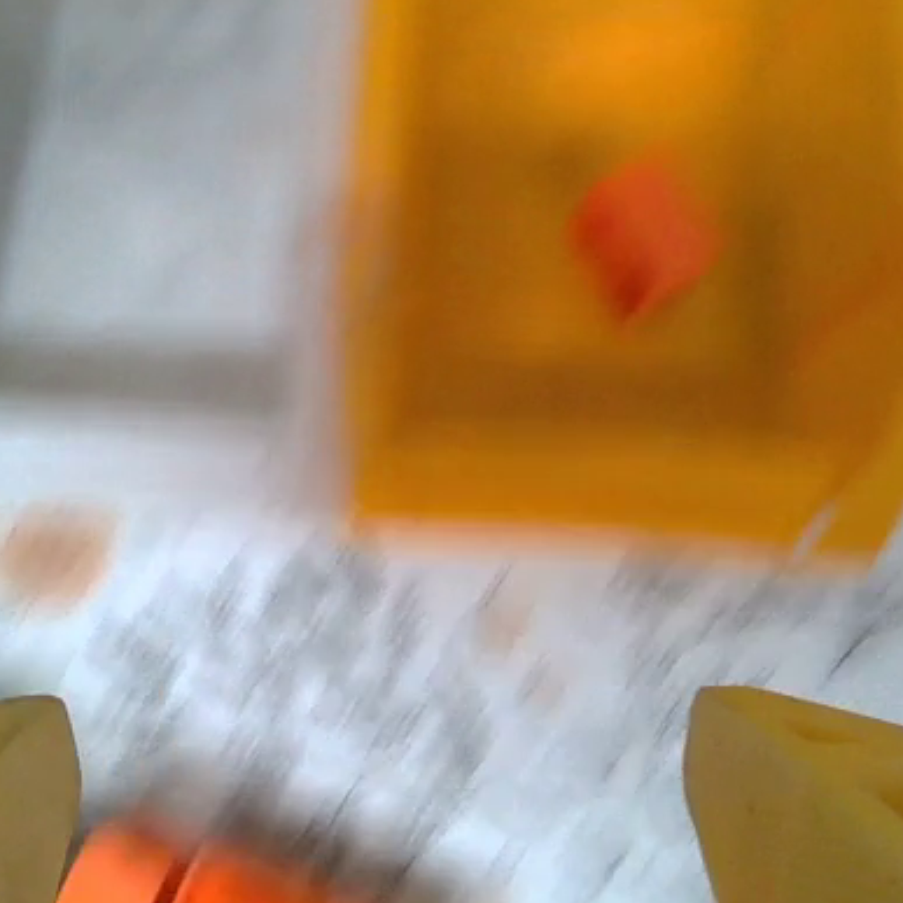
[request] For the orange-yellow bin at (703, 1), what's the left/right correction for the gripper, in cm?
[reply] 9.8 centimetres to the right
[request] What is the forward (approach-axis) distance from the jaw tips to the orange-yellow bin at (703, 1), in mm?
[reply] 219 millimetres
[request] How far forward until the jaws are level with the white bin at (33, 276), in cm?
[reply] 18.5 centimetres
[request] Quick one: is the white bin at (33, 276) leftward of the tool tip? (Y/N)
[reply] Y
